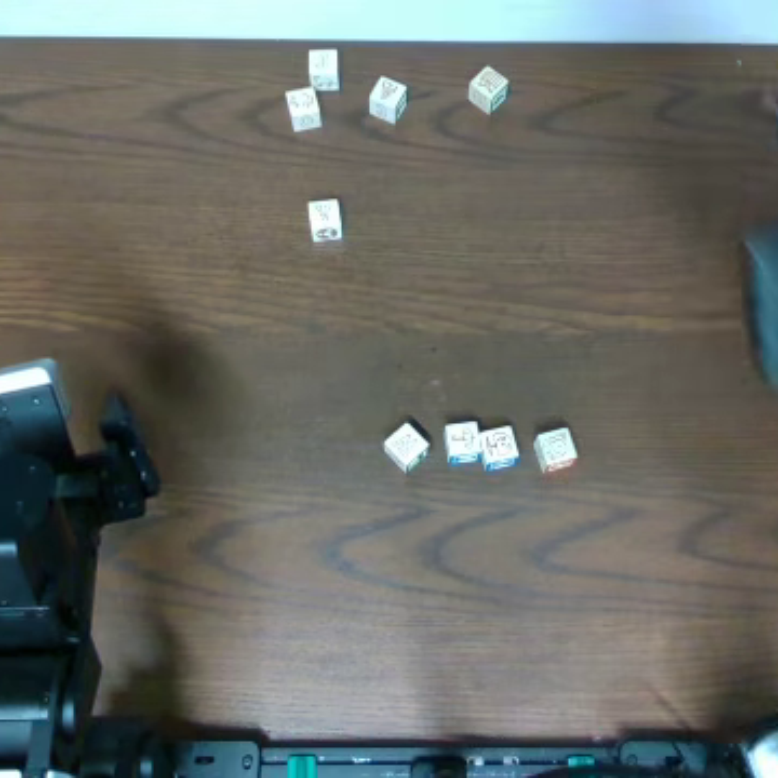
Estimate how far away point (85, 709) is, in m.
0.559
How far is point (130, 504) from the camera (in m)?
0.680
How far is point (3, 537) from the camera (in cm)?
51.8
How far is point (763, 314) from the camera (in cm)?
47.0
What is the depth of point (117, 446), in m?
0.653
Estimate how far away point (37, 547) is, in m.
0.541
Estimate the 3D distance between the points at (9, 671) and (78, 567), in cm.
8.1
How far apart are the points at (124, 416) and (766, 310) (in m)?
0.416
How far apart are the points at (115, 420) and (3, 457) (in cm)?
11.2
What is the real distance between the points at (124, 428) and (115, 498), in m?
0.048
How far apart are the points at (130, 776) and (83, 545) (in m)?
0.179
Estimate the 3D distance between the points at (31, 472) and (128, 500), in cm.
13.0
